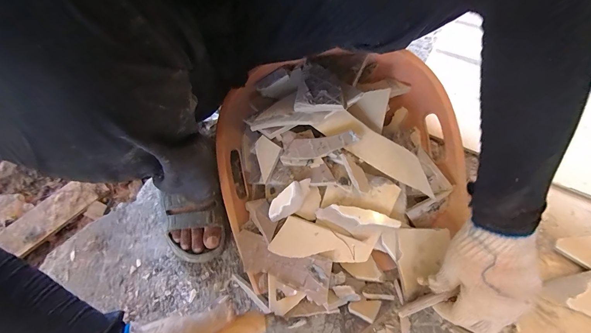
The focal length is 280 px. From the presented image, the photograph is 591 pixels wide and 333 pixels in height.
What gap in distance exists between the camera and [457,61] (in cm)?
67.1

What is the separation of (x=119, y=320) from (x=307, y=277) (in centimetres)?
24.6

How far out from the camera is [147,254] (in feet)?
1.698

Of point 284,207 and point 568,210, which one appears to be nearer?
point 284,207

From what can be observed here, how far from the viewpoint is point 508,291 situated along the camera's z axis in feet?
1.006

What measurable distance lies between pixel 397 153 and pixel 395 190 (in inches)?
2.45

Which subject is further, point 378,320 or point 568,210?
point 568,210

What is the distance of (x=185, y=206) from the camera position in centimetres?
48.2

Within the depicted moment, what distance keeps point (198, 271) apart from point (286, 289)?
174mm

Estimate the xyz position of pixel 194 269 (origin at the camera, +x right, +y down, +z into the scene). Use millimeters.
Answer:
(-177, 181, 498)

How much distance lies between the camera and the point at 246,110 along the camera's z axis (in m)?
0.496

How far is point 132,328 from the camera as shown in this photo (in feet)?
1.084

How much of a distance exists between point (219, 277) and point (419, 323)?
0.333 meters

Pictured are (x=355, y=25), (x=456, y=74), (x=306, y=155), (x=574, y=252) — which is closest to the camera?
(x=355, y=25)

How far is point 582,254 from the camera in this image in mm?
451

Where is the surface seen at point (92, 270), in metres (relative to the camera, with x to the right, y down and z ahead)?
(-0.370, 0.189, 0.515)

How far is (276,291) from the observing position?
42.8cm

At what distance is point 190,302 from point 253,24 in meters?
0.451

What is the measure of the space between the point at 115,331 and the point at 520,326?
0.552 metres

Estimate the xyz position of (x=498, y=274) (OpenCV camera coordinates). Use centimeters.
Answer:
(22.4, 11.9, 31.2)

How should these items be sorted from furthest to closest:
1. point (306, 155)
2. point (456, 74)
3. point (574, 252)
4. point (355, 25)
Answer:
1. point (456, 74)
2. point (574, 252)
3. point (306, 155)
4. point (355, 25)

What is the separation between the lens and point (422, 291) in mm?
429
